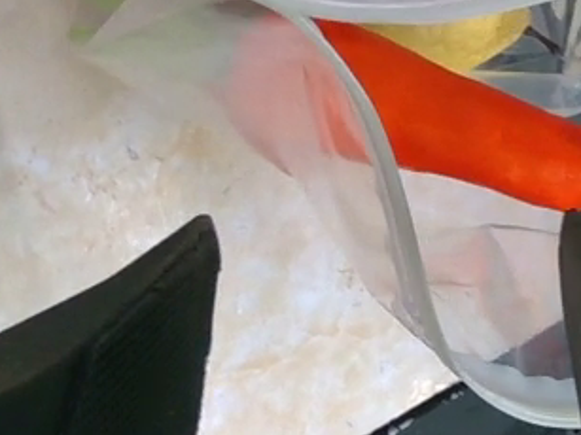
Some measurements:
Prompt: Depth-wise, which is further back, the orange carrot located at [487, 140] or the point at [42, 101]? Use a full sentence.
Response: Depth comparison of the orange carrot located at [487, 140] and the point at [42, 101]: the farther is the point at [42, 101].

Prompt: Check if the point at [140, 216] is closer to camera than the point at [97, 409]. (yes/no)
Response: No.

Prompt: i need the depth for the point at [345, 365]
Report lengths in centimetres. Use a full sentence.
Response: The camera sees the point at [345, 365] at a depth of 42.6 cm.

Prompt: If I drew a straight line from the point at [97, 409] to the orange carrot located at [487, 140], how long would it be? Report lengths in centimetres. Use a full sentence.
Response: The orange carrot located at [487, 140] lies at a distance from the point at [97, 409] of about 10.3 cm.

